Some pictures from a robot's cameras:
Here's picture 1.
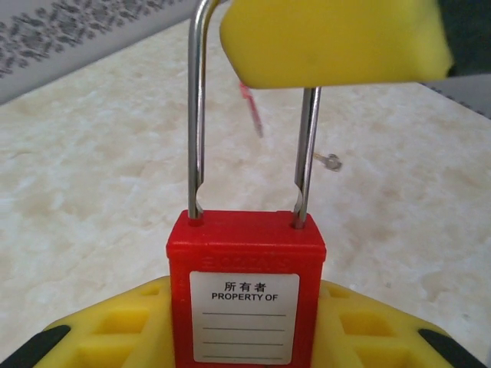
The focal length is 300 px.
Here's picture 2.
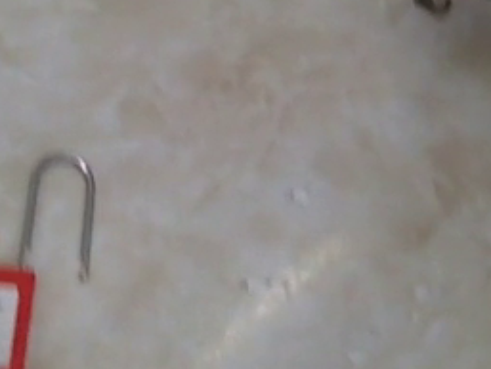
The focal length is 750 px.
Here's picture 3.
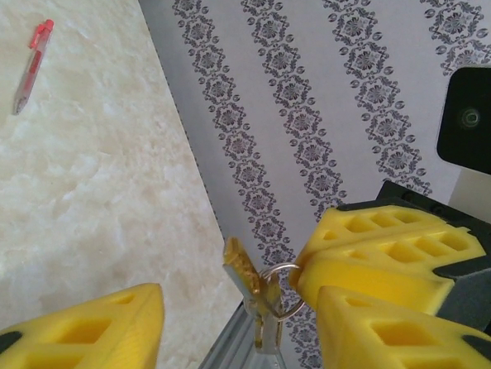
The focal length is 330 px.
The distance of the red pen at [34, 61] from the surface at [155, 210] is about 23.4 centimeters.
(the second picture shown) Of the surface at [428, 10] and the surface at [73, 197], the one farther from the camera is the surface at [428, 10].
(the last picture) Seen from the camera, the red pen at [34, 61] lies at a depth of 34.4 centimeters.
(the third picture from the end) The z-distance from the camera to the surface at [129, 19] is 55.3 centimeters.
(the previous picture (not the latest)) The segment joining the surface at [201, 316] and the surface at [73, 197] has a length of 7.8 centimeters.
